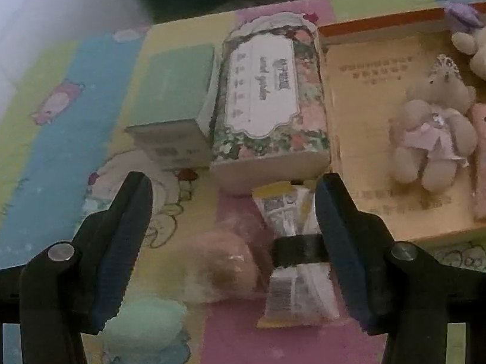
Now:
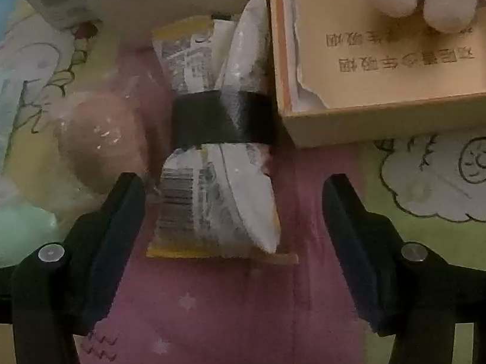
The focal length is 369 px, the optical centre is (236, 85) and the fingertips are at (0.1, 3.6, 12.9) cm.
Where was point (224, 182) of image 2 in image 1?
[310, 284]
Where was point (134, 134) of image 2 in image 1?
[251, 258]
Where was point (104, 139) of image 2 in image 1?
[235, 263]
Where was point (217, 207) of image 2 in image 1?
[306, 297]
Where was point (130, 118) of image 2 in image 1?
[247, 248]
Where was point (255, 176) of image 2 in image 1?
[325, 280]
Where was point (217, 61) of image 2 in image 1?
[301, 216]
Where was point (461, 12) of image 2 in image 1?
[445, 179]
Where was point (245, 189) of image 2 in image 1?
[321, 287]
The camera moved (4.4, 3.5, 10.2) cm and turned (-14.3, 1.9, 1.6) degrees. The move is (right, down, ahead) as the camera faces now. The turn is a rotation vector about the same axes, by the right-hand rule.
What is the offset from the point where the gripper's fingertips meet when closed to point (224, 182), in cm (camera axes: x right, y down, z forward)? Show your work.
In image 1: (310, 284)
Lens distortion: too large to triangulate
Estimated depth ≈ 11.6 cm
Right of the camera = (x - centre x) × depth / focal length = (224 - 236) × 11.6 / 369 = -0.4 cm
Down from the camera = (y - centre y) × depth / focal length = (182 - 85) × 11.6 / 369 = 3.0 cm
From the fingertips = (right, down, depth) - fingertips = (-0.4, 3.0, 11.6) - (0.1, 3.6, 12.9) = (-0.5, -0.6, -1.3) cm
Between the fingers? yes
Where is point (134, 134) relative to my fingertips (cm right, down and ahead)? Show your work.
In image 1: (251, 258)
Lens distortion: noticeable, but triangulation still works here
Corrected for the turn = (251, 258) rotated by (14.3, -1.9, -1.6) degrees = (241, 155)
Disparity in x = 241 - 134 = 107 px
Pixels from centre = 241 - 236 = 5 px
Depth = (focal length × move right - pixels from centre × move ahead) / disparity = (369 × 4.4 - 5 × 10.2) / 107 = (1623.6 - 51) / 107 = 1572.6 / 107 = 14.7 cm
Right of the camera = (x - centre x) × depth / focal length = (134 - 236) × 14.7 / 369 = -4.1 cm
Down from the camera = (y - centre y) × depth / focal length = (134 - 85) × 14.7 / 369 = 2.0 cm
From the fingertips = (right, down, depth) - fingertips = (-4.1, 2.0, 14.7) - (0.1, 3.6, 12.9) = (-4.2, -1.6, 1.8) cm
Between the fingers? no
